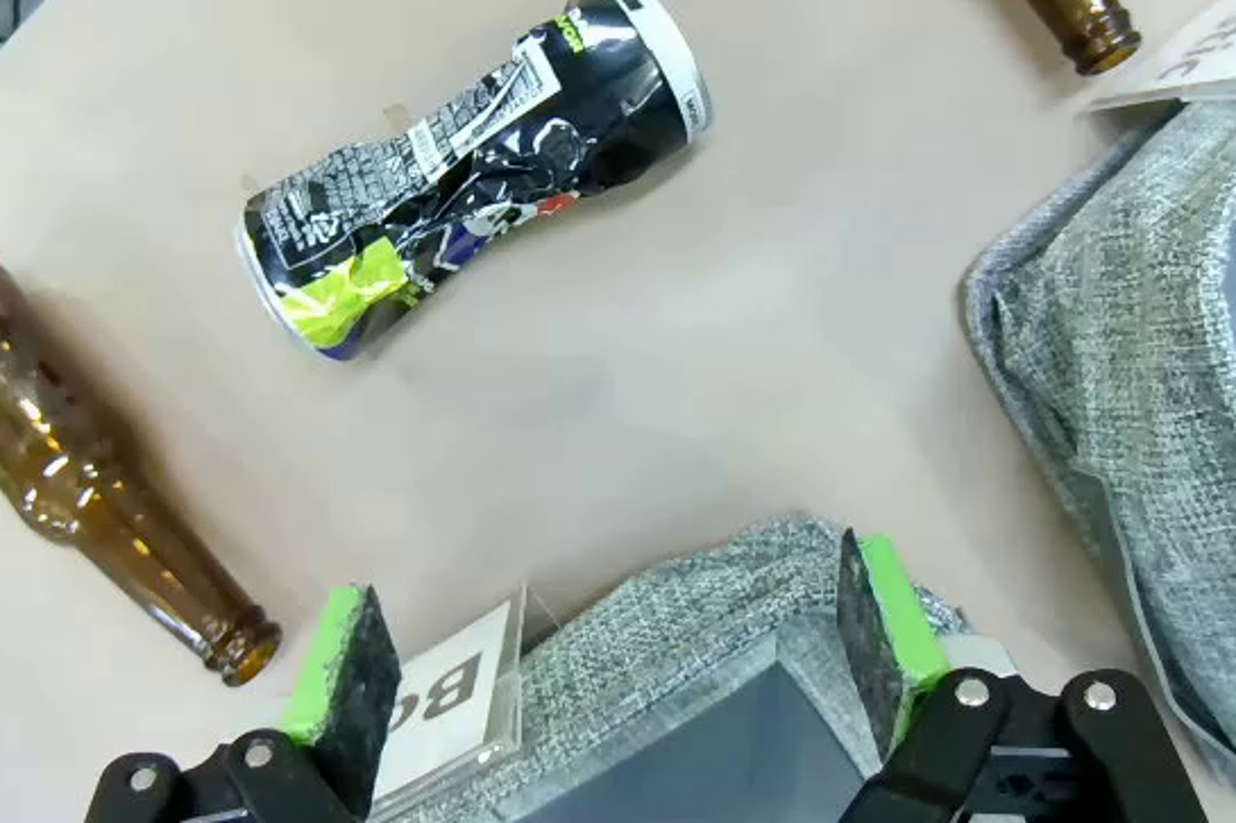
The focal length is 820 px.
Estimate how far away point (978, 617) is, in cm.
22.3
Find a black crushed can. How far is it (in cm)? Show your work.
Position in the image: (472, 168)
Endpoints: (263, 303), (681, 36)
Size in the image = √((681 - 263)² + (303 - 36)²) = 496 px
Actual size ≈ 13.1 cm
Depth = focal length · actual size / size in the image = 820 · 13.1 / 496 = 21.7 cm
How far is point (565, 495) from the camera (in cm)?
24.5
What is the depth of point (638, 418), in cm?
24.4
